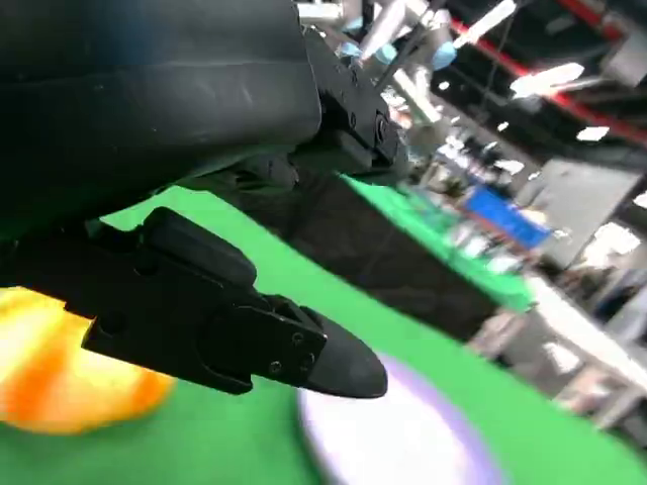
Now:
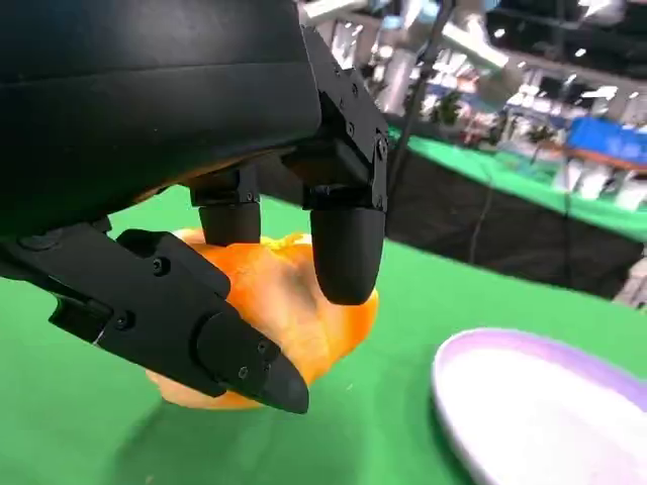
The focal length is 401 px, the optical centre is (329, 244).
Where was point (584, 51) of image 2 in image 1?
[506, 125]
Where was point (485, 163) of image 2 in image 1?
[396, 202]
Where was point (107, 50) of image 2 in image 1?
on the gripper
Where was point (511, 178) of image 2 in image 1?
[412, 222]
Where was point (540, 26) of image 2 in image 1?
[477, 92]
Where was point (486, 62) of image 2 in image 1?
[421, 113]
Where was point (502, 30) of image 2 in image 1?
[447, 84]
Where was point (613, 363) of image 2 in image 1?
[437, 392]
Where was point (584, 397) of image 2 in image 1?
[406, 413]
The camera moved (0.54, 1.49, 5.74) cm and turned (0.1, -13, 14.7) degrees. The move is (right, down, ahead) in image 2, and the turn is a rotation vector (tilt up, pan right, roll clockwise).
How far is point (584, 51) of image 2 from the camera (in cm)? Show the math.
Same point in image 1: (506, 125)
Lens distortion: small
With the camera's turn undone = (506, 125) rotated by (-0.1, 13, -14.7) degrees = (584, 51)
Parallax in x = 584 - 584 = 0 px, too small to triangulate
Depth ≈ 521.0 cm
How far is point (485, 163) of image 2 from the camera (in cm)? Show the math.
Same point in image 1: (396, 202)
Lens distortion: small
With the camera's turn undone = (396, 202) rotated by (-0.1, 13, -14.7) degrees = (480, 171)
Parallax in y = 171 - 163 = 8 px, too small to triangulate
Depth ≈ 102.5 cm
